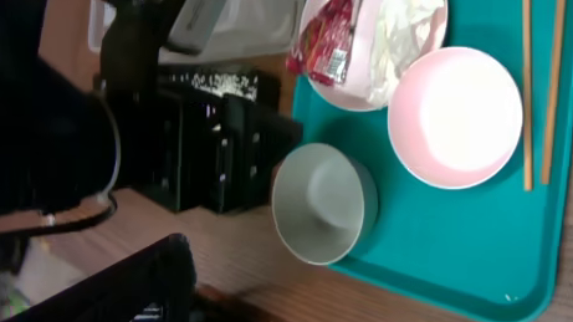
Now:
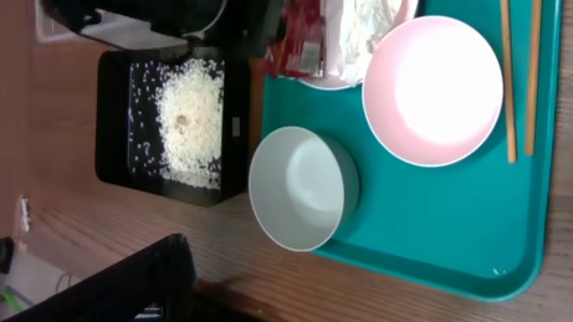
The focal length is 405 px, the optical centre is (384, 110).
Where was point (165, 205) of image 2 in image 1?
[187, 213]
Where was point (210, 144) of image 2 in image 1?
hidden
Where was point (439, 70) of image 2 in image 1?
[461, 98]
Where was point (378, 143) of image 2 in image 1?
[400, 163]
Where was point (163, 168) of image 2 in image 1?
hidden
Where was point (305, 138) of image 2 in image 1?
[329, 155]
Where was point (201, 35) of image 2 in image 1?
moved
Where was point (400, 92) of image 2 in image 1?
[423, 117]
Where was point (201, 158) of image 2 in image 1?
hidden
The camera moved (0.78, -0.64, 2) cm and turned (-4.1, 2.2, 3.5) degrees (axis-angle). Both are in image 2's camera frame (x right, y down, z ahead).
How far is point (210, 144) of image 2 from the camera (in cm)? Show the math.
Match in image 1: hidden, so can't triangulate
Depth ≈ 51.2 cm
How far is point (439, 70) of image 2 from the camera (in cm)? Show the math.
Match in image 1: (461, 98)
Lens distortion: small
Without the rotation = (461, 98) rotated by (4.1, -2.2, -3.5) degrees = (444, 65)
Shift in x = 444 − 439 = 5 px, too small to triangulate
Depth ≈ 35.5 cm
